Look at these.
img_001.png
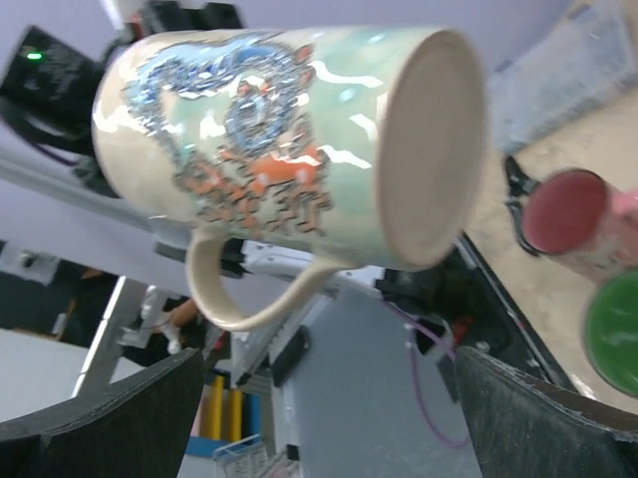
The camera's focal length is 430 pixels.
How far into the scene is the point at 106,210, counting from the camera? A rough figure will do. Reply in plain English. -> About 81 centimeters from the camera.
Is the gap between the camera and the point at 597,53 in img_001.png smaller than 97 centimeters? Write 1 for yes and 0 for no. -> 1
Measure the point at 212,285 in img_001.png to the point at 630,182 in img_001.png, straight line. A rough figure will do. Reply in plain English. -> Just about 48 centimeters.
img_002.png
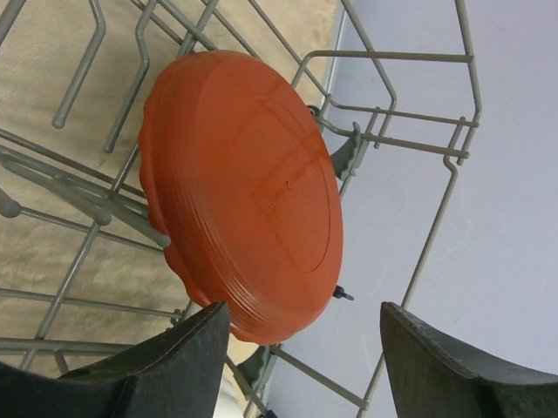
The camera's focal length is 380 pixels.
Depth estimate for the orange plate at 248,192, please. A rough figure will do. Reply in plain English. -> 19 centimeters.
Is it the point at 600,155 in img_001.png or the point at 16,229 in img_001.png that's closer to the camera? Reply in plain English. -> The point at 600,155 in img_001.png is nearer the lens.
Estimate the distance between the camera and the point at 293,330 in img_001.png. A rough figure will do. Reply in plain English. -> About 105 centimeters.
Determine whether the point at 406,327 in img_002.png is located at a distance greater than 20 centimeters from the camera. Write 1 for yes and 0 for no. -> 0
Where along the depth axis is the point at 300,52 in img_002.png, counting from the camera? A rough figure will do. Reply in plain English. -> Roughly 35 centimeters from the viewpoint.
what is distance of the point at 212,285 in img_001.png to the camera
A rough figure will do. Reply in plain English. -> Somewhere near 22 centimeters.
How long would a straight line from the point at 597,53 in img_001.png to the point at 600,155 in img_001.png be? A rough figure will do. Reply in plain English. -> Best guess: 13 centimeters.
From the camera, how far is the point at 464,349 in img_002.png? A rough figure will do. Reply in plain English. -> The depth is 9 centimeters.
